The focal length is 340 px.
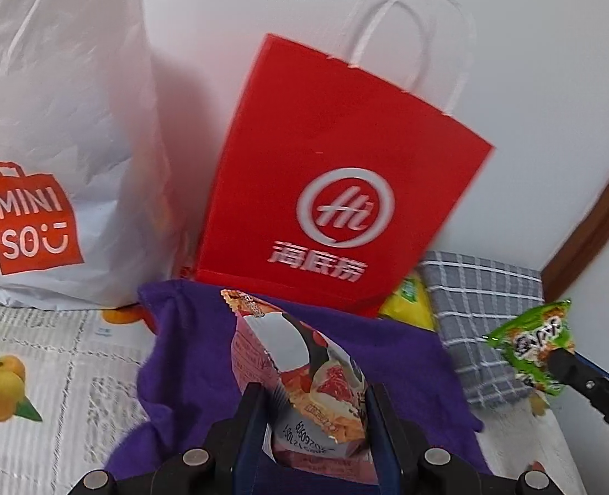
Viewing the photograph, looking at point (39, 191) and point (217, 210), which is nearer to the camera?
point (39, 191)

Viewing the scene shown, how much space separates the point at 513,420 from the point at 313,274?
0.37 meters

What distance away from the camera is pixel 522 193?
479 mm

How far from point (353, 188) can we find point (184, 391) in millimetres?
226

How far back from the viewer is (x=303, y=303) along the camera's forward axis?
365 millimetres

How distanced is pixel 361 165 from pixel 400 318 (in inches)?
8.71

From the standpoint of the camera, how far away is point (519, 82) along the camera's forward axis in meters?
0.35

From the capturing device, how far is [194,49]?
0.29 m

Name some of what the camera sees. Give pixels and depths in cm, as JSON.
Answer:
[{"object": "red paper bag", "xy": [331, 194], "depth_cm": 28.8}]

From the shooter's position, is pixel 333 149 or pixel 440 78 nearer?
pixel 333 149

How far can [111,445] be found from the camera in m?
0.19

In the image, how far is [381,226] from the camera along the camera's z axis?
31.7 centimetres

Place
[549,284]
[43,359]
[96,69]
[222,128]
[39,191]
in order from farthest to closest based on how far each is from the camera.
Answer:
[549,284] > [222,128] > [43,359] > [39,191] > [96,69]

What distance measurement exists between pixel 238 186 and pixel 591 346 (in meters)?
0.72

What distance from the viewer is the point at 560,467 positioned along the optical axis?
1.081 feet

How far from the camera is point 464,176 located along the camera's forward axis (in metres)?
0.30

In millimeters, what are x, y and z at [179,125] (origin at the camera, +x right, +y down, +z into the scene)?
(-132, -135, 331)

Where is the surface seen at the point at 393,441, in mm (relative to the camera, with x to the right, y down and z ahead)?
(23, 48, 73)
